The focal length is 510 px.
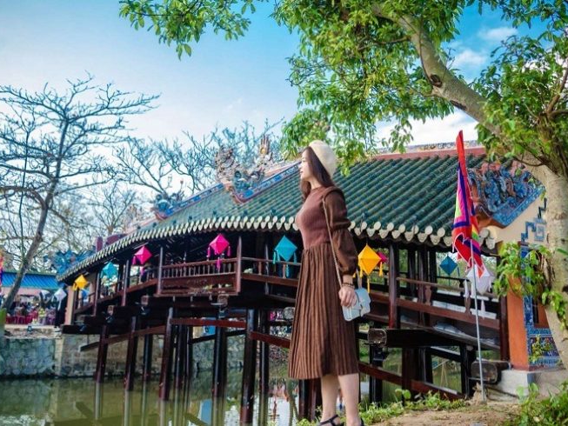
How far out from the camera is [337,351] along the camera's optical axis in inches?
117

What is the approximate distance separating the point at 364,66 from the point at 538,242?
3306 mm

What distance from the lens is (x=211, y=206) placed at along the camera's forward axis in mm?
12577

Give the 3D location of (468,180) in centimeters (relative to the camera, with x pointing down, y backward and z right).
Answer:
(-38, -602, 218)

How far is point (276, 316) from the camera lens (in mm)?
16187

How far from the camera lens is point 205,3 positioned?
17.6 ft

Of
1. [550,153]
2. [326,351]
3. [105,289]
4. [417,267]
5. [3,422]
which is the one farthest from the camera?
[105,289]

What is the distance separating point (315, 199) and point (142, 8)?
3130 millimetres

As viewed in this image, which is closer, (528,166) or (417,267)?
(528,166)

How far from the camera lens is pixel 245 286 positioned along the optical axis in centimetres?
937

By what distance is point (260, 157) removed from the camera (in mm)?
12461

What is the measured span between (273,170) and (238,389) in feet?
26.5

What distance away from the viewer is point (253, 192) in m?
11.0

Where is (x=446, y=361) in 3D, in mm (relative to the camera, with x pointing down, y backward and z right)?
(6510, -22348, 7140)

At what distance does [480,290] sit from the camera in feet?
16.9

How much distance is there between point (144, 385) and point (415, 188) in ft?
34.3

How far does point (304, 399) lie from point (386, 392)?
6.78 metres

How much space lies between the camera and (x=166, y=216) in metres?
13.5

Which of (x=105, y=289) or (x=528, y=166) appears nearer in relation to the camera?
(x=528, y=166)

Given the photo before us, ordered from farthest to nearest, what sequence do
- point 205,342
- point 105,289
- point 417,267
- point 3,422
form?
1. point 205,342
2. point 105,289
3. point 3,422
4. point 417,267

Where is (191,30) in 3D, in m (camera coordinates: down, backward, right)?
(-1.90, -5.32, -0.96)

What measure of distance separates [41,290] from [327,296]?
29.1 meters
